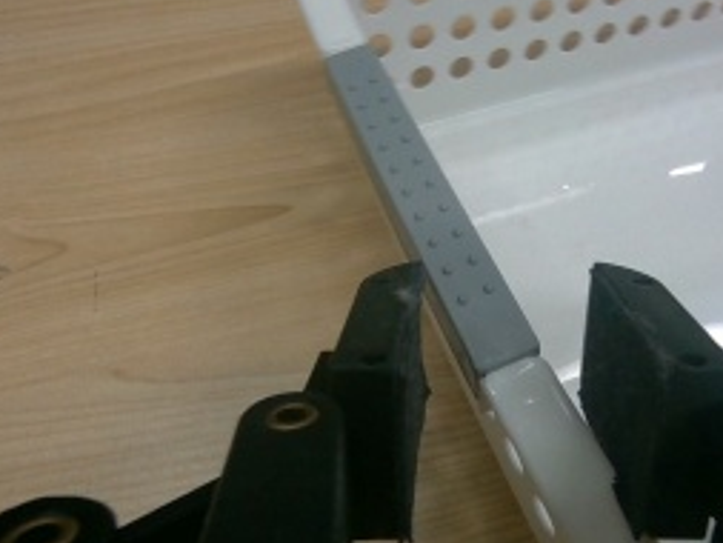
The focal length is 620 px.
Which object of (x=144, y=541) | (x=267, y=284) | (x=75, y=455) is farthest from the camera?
(x=267, y=284)

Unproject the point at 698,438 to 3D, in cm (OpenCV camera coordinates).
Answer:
(4.2, 2.1, 7.1)

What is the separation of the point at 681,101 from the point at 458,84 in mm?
90

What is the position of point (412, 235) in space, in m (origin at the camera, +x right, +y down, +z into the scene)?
(0.010, -0.007, 0.119)

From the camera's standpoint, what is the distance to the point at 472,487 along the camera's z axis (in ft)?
0.52

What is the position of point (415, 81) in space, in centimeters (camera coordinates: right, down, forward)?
(2.0, -6.9, 22.6)

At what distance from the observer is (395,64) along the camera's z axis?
0.711 ft

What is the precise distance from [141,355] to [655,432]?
0.512 ft

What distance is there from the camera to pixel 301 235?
0.21 metres

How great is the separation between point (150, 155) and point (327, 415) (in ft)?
0.63

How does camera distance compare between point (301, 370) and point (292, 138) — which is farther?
point (292, 138)

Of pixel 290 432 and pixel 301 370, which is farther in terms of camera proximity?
pixel 301 370

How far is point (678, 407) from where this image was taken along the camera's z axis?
71 millimetres

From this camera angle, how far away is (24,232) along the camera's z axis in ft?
0.73

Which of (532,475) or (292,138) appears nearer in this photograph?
(532,475)

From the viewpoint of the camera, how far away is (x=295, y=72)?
0.26m

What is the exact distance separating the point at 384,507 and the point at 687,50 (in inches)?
9.51

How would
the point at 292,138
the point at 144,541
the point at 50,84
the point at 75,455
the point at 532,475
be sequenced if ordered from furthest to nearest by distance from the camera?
the point at 50,84, the point at 292,138, the point at 75,455, the point at 532,475, the point at 144,541

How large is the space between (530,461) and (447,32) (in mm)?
167

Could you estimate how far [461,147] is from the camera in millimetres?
228

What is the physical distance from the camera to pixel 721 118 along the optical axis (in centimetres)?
22.5

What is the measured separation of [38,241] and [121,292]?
0.04 m

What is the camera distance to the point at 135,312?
20.1 cm
